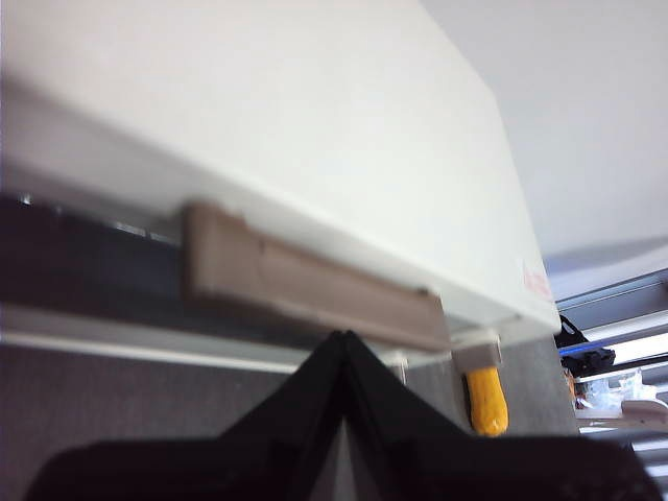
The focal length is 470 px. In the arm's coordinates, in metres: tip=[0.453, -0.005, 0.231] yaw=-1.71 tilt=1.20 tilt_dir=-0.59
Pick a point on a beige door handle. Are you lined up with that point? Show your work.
Beige door handle: at (314, 280)
Where the gripper would land if lowered straight down: (26, 478)
Error right in the picture ≈ 0.008 m
Error up in the picture ≈ 0.038 m
Picture right, in the arm's axes = (cos(yaw), sin(yaw)) = (cos(-1.71), sin(-1.71)) = (-0.139, -0.990)
Picture up, in the arm's axes = (-sin(yaw), cos(yaw)) = (0.990, -0.139)
Move = error right · picture right + error up · picture up = 0.008 · (-0.139, -0.990) + 0.038 · (0.990, -0.139) = (0.037, -0.013) m
New position = tip + move = (0.453, -0.005) + (0.037, -0.013) = (0.490, -0.018) m
Length of the move = √(0.037² + (-0.013)²) = 0.039 m
Lined up (within 0.02 m)? 0.039 ≥ 0.02, so no
